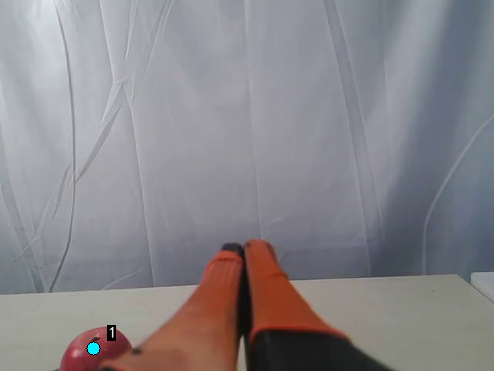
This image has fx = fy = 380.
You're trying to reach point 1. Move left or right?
Left.
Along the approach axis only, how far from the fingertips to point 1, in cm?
23.0 centimetres.
